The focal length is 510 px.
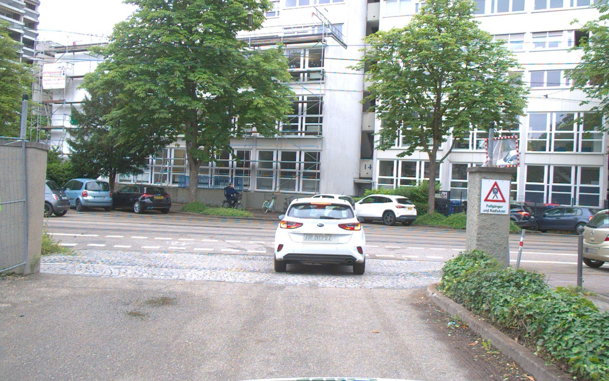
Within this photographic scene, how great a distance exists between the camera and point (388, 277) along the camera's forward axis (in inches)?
382

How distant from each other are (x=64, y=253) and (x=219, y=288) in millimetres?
5933

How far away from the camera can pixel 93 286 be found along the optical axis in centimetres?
742

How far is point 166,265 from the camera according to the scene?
10.5 meters

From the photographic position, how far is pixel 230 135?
32305 mm

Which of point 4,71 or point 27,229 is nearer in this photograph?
point 27,229

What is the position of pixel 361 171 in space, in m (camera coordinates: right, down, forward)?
(4.32, -1.24, 42.61)

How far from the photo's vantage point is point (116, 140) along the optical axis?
101 ft

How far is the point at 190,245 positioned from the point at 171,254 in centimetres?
166

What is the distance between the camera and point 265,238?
16599mm

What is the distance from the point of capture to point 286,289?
311 inches

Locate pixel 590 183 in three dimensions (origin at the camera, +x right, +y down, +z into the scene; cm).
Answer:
(2029, -25, 3694)

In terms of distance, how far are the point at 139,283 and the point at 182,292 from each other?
2.92 feet

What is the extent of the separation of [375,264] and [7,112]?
24455mm

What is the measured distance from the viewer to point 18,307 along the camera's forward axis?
6.06 metres

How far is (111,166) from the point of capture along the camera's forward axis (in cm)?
3258

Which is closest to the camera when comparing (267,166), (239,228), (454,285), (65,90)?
(454,285)

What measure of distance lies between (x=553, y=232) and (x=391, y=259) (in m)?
16.9

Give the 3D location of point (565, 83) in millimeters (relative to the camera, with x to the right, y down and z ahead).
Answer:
(18928, -7345, 37815)

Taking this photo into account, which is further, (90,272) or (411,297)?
(90,272)

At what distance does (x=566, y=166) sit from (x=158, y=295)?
122ft

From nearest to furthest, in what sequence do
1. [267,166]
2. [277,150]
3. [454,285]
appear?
[454,285] < [277,150] < [267,166]

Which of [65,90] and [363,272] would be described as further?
[65,90]
